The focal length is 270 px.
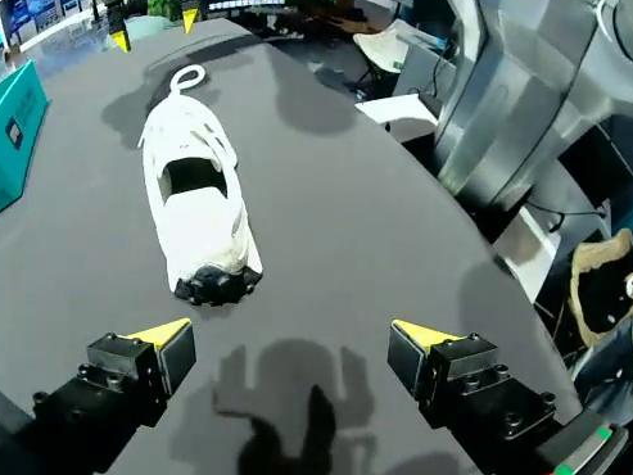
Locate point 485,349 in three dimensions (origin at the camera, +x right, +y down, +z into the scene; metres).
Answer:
(0.051, 0.034, 0.065)

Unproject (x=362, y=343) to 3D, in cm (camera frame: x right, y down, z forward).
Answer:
(4.4, 10.0, 24.0)

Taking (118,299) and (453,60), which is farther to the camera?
(453,60)

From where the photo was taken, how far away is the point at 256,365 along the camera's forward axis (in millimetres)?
215

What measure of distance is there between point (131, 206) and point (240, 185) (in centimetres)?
14.1

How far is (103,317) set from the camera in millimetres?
203

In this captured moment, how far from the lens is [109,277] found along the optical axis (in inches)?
8.84

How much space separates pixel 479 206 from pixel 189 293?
734 mm

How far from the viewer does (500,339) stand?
0.26 meters

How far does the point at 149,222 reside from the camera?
267 millimetres

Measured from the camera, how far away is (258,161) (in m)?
0.34

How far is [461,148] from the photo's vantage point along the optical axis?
1.904 feet

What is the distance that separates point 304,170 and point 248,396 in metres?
0.27

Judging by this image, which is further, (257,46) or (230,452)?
(257,46)

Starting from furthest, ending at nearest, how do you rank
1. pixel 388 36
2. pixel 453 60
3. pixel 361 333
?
pixel 388 36, pixel 453 60, pixel 361 333

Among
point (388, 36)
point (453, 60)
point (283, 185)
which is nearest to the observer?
point (283, 185)

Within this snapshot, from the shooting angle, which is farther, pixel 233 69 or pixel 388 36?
pixel 388 36

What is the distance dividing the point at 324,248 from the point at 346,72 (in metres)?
2.35

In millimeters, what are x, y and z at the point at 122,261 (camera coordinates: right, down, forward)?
(-207, 28, 238)

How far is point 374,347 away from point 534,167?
630 millimetres

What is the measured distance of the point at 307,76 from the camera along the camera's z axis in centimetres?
48.2

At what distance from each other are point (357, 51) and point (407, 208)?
294.6 centimetres

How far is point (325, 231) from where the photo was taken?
0.976 feet
